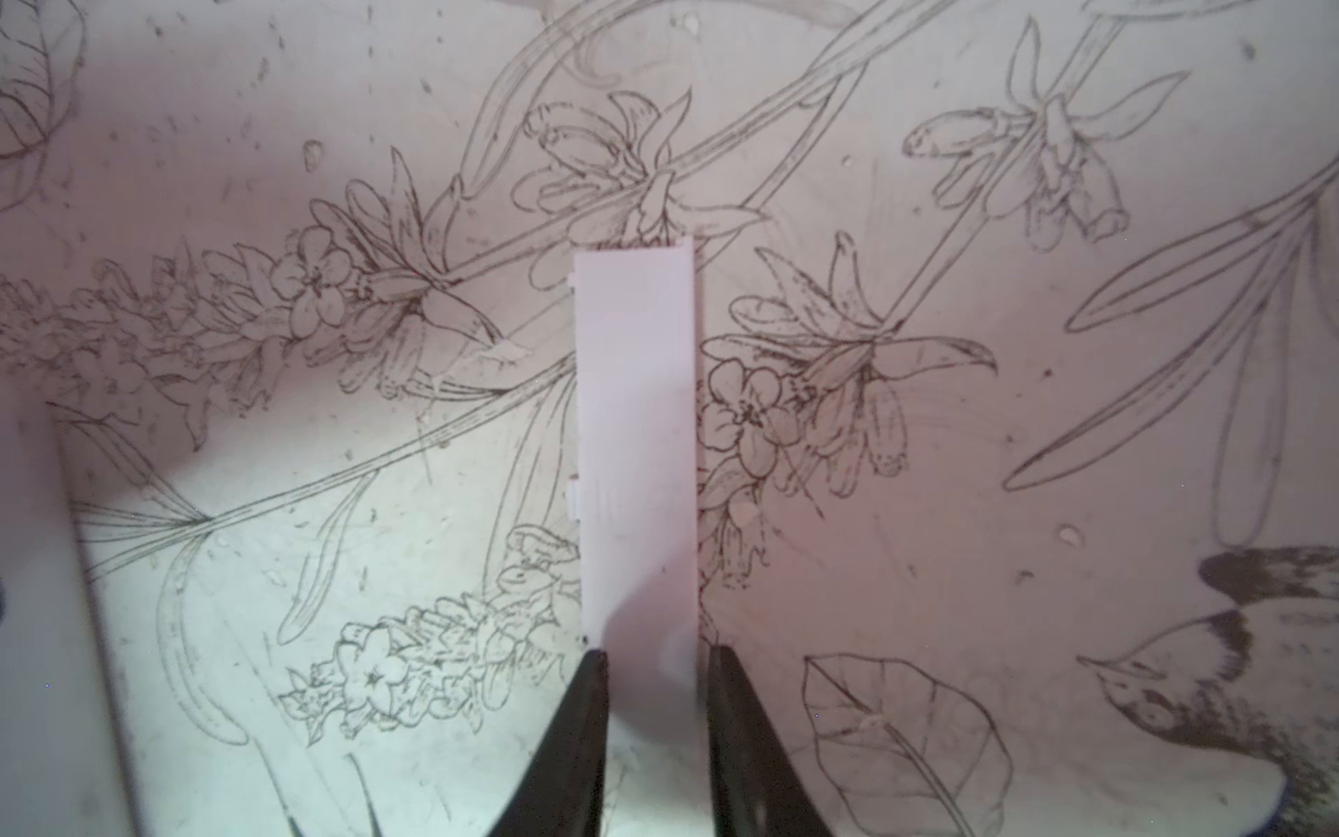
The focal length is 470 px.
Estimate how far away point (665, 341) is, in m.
0.097
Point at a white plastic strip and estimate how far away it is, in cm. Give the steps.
Location: (634, 286)
Endpoints: (633, 251), (643, 740)
Apparent size = √((643 - 633)² + (740 - 251)²) = 489 px
Real size ≈ 9.6 cm
Depth = focal length · real size / apparent size = 470 · 9.6 / 489 = 9.2 cm
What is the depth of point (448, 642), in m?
0.106
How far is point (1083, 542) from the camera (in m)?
0.087
